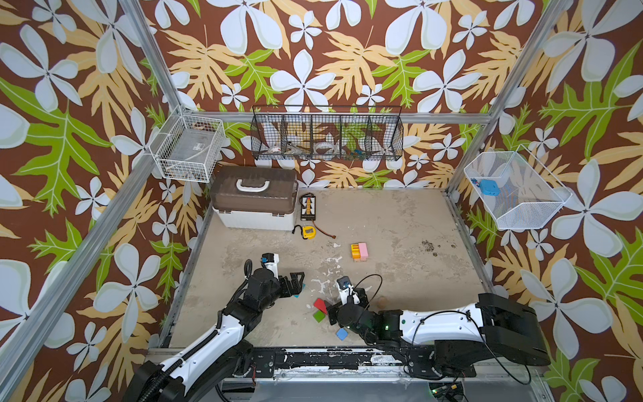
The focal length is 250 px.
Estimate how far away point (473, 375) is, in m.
0.739
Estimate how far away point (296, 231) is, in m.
1.074
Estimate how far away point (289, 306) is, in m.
0.870
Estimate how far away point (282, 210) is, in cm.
96.3
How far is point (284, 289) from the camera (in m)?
0.755
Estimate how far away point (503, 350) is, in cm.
42.9
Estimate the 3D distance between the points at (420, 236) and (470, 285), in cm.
25.7
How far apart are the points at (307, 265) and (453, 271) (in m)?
0.573
